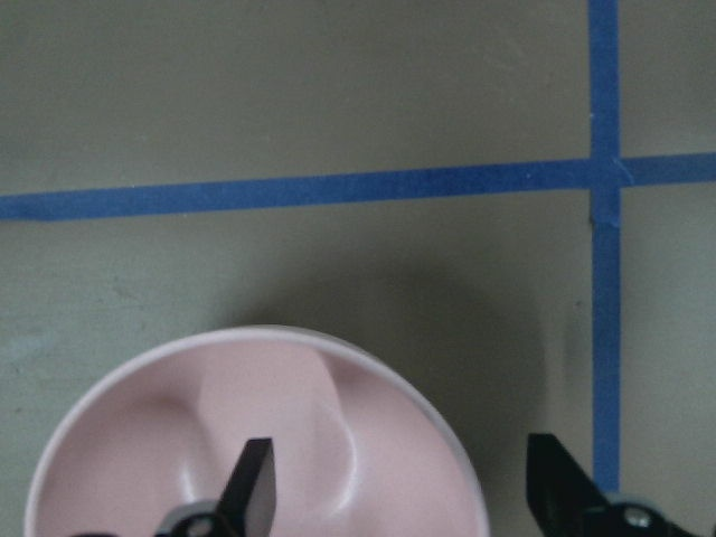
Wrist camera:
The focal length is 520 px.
(1) How far into the scene is the spot at column 169, row 201, counting from the camera?
Solution: From the viewpoint of this photo, the spot at column 169, row 201 is 17.8 centimetres away.
(2) Tell me if the spot at column 461, row 421 is nearer to the camera than 40 centimetres.
Solution: Yes
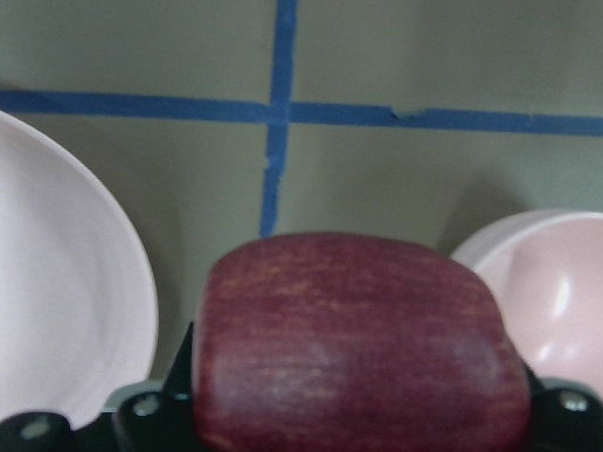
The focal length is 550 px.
(3) How far into the scene is the spot at column 376, row 332, counting from the camera?
Solution: From the viewpoint of this photo, the spot at column 376, row 332 is 10.9 centimetres away.
(4) Tell me if the spot at column 49, row 200 is nearer to the camera than 10 centimetres.
Solution: No
